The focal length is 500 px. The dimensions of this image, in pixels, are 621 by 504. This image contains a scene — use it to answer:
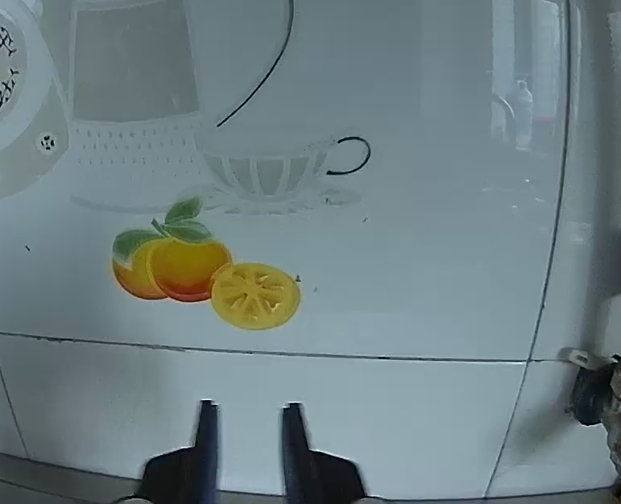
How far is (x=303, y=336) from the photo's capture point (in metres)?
0.259

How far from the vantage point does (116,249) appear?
9.71 inches

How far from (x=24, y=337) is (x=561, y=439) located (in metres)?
0.350

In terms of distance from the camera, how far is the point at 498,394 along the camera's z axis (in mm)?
267

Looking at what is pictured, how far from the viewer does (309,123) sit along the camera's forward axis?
0.736 feet

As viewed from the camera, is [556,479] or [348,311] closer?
[348,311]

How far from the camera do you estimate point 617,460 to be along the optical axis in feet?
0.686

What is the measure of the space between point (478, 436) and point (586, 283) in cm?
11.2

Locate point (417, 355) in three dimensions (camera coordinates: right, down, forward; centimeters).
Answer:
(5.9, 5.5, 26.1)

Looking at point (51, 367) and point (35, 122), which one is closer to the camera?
point (35, 122)

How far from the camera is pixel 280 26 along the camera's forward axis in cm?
21.0

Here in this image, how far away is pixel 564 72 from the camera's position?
0.690ft

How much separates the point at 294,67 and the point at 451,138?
0.260 feet

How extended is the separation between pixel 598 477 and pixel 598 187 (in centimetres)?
21.0

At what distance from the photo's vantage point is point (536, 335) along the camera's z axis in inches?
10.02

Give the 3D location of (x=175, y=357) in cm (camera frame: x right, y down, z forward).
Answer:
(-7.5, 5.9, 26.6)

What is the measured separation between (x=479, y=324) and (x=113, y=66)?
0.228 m

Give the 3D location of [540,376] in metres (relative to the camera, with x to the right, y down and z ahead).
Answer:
(0.137, 0.069, 0.263)

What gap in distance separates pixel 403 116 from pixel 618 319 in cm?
17.2

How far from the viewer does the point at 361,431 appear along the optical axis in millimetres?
278

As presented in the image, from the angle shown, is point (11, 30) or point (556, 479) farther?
point (556, 479)
